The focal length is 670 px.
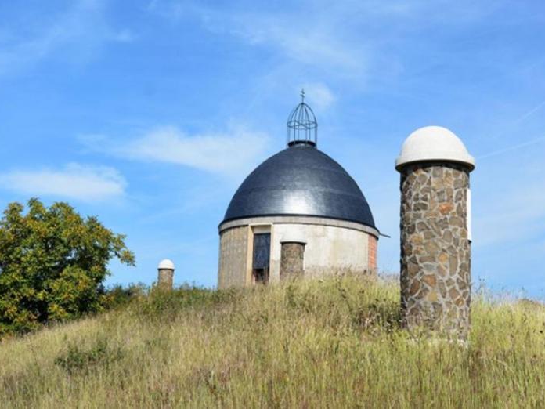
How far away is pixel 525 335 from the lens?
406 inches

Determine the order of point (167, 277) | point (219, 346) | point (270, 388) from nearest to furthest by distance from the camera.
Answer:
point (270, 388), point (219, 346), point (167, 277)

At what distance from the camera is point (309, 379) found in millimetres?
7483

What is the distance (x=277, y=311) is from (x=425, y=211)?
3.79 meters

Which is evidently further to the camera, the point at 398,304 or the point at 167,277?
the point at 167,277

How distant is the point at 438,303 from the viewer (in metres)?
10.6

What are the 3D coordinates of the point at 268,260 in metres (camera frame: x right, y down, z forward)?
(-0.19, 2.47, 29.67)

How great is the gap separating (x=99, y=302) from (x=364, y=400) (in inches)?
767

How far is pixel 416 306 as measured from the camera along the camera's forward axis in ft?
35.1

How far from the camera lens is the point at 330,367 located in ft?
26.2

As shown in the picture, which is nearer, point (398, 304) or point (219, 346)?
point (219, 346)

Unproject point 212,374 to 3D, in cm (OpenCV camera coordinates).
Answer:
(-69, 198, 781)

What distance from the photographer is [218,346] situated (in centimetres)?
1049

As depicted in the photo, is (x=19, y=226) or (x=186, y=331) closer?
(x=186, y=331)

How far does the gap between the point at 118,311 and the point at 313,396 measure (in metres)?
14.4

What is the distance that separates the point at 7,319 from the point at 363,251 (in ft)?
50.0

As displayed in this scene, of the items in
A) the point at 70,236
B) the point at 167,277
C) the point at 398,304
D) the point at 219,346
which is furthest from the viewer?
the point at 167,277

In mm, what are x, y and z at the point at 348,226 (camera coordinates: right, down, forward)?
(3404, 961, 29974)

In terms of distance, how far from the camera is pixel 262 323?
12.0 meters

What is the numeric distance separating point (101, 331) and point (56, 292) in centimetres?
864

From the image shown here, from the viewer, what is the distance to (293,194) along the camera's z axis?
97.9 ft

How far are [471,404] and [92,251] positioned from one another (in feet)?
65.8

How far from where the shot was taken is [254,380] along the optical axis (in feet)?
26.1
